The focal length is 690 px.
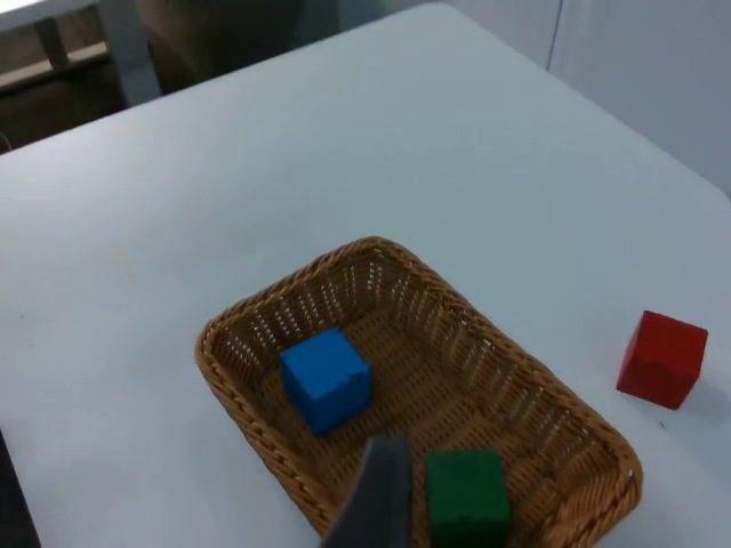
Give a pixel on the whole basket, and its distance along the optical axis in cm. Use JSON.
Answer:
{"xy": [246, 331], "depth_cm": 54.8}

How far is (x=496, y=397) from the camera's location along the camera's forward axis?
0.529 m

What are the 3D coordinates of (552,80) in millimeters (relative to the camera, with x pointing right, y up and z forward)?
(226, 257, 842)

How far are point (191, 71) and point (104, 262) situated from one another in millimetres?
1403

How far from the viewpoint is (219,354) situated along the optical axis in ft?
1.735

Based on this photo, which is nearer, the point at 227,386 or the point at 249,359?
the point at 227,386

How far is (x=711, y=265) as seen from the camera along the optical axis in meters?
0.650

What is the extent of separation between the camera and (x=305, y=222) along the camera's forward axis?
0.691 metres

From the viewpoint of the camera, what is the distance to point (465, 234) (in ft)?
2.223

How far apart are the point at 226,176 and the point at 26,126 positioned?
1.580 metres

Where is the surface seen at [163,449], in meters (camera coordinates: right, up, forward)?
(-0.152, -0.119, 0.534)

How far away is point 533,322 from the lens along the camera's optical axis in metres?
0.608

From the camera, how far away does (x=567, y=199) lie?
708mm

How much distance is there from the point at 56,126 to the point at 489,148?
1663 millimetres

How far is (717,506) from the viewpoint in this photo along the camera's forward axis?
1.645ft

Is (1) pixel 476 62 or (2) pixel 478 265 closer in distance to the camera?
(2) pixel 478 265

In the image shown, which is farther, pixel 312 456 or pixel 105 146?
pixel 105 146

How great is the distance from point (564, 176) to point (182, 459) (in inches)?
18.61
